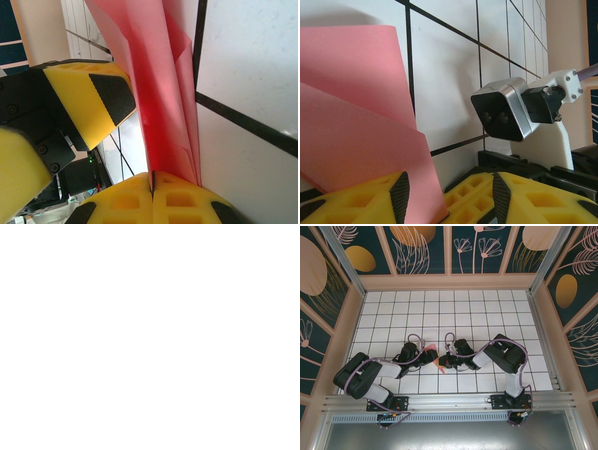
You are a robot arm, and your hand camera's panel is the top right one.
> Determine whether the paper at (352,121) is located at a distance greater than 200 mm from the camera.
no
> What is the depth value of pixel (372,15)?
approx. 9.8 cm
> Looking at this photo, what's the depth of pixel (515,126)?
approx. 12.7 cm
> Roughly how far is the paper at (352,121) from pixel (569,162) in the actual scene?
approx. 14.1 cm
